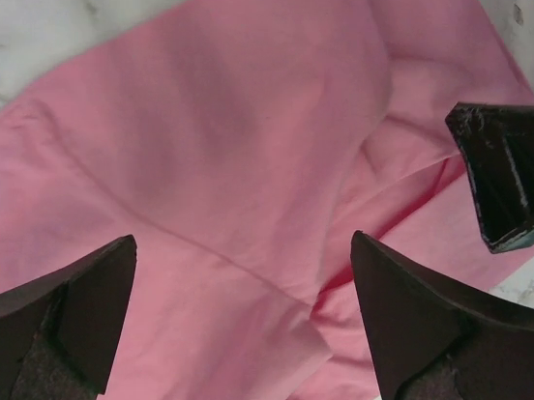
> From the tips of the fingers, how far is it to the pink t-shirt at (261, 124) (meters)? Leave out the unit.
0.094
